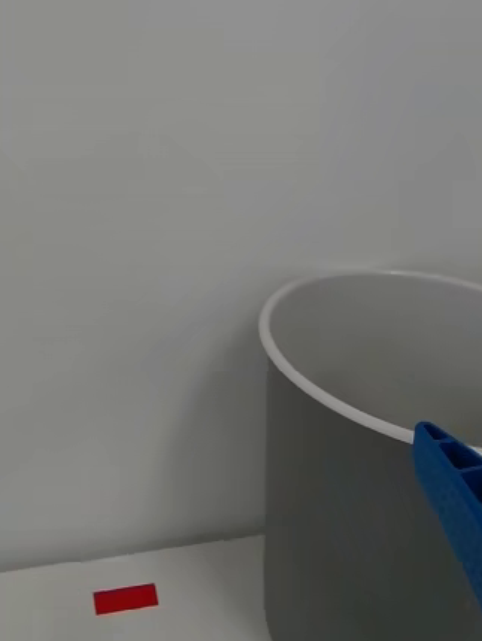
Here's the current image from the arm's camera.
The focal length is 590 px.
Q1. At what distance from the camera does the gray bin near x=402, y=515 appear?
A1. Around 29.3 centimetres.

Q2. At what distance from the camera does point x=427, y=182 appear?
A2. Around 42.0 centimetres.

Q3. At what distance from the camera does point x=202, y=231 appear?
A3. Around 38.5 centimetres.

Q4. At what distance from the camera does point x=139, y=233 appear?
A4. Around 37.2 centimetres.

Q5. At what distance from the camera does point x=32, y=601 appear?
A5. Around 42.7 centimetres.

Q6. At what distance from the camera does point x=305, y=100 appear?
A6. Around 36.8 centimetres.

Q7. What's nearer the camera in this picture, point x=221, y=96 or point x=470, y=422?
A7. Point x=221, y=96 is in front.

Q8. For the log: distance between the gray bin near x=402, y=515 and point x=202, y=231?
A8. Roughly 20.5 centimetres in a straight line.

